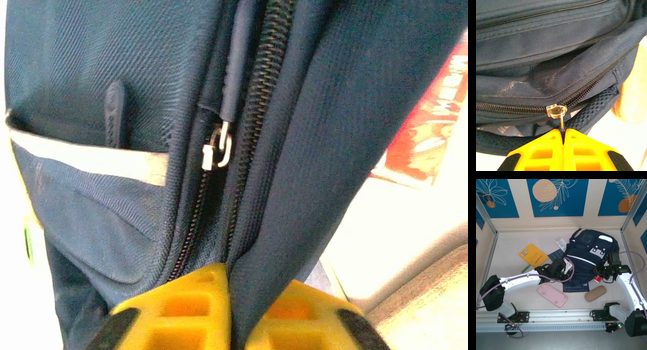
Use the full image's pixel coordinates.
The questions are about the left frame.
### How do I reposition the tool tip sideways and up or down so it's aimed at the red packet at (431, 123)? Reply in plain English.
The move is 109 millimetres right and 27 millimetres up.

